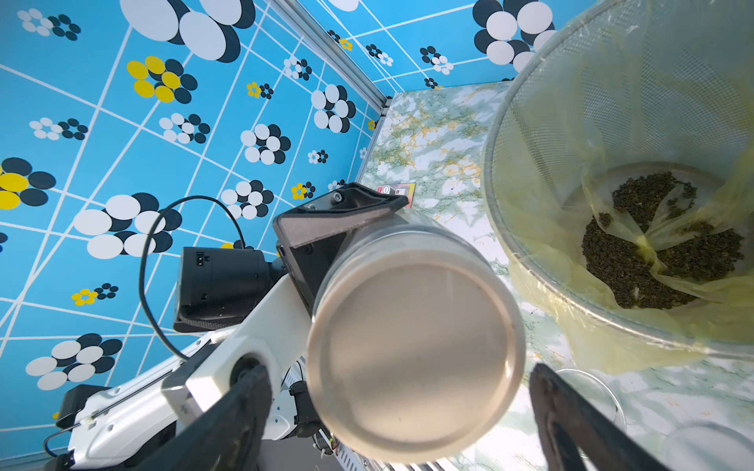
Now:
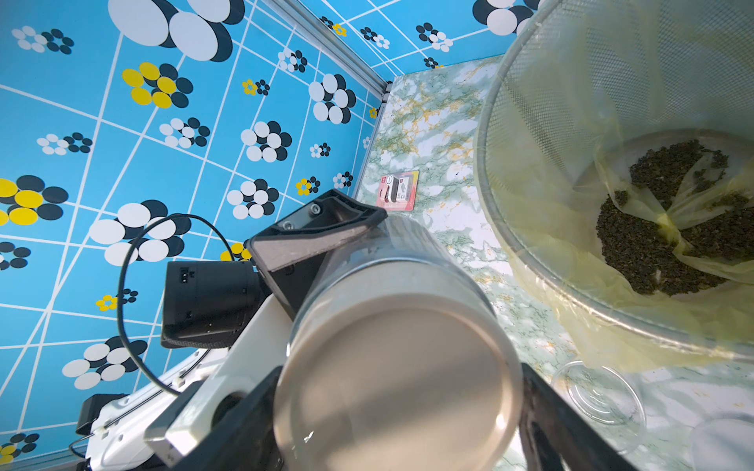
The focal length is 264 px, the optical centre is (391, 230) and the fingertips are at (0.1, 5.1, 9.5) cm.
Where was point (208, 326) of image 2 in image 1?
[221, 309]
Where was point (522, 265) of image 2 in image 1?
[525, 271]
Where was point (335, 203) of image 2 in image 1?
[357, 192]
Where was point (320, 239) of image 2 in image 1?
[345, 218]
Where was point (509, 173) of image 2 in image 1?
[511, 188]
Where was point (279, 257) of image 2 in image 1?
[303, 234]
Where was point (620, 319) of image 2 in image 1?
[613, 320]
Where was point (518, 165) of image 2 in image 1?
[518, 182]
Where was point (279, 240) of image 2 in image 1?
[306, 217]
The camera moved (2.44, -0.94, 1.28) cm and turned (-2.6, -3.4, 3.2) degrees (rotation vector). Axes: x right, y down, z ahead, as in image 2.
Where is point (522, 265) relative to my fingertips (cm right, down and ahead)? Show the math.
Same point in image 1: (525, 271)
Lens distortion: small
Without the rotation = (525, 271) rotated by (2.6, 3.4, -3.2) degrees = (546, 252)
Disparity in x = 546 − 522 = 24 px
Pixels from centre = 546 − 391 = 155 px
Depth = (focal length × move right − pixels from centre × move ahead) ÷ disparity = (264 × 2.44 − 155 × 1.28) ÷ 24 = (644.16 − 198.4) ÷ 24 = 445.76 ÷ 24 = 18.6 cm
Right of the camera ≈ 9.3 cm
Down from the camera ≈ 2.3 cm
From the fingertips = (right, down, depth) − fingertips = (9.3, 2.3, 18.6) − (0.1, 5.1, 9.5) = (9.2, -2.8, 9.1) cm
Is that point where the fingertips would close? no
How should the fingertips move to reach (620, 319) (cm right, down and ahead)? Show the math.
Same point in image 1: (613, 320)
Lens distortion: small
Without the rotation = (613, 320) rotated by (2.6, 3.4, -3.2) degrees = (642, 298)
Disparity in x = 642 − 620 = 22 px
Pixels from centre = 642 − 391 = 251 px
Depth = (focal length × move right − pixels from centre × move ahead) ÷ disparity = (264 × 2.44 − 251 × 1.28) ÷ 22 = (644.16 − 321.28) ÷ 22 = 322.88 ÷ 22 = 14.7 cm
Right of the camera ≈ 12.8 cm
Down from the camera ≈ 4.7 cm
From the fingertips = (right, down, depth) − fingertips = (12.8, 4.7, 14.7) − (0.1, 5.1, 9.5) = (12.7, -0.4, 5.2) cm
Is that point where the fingertips would close? no
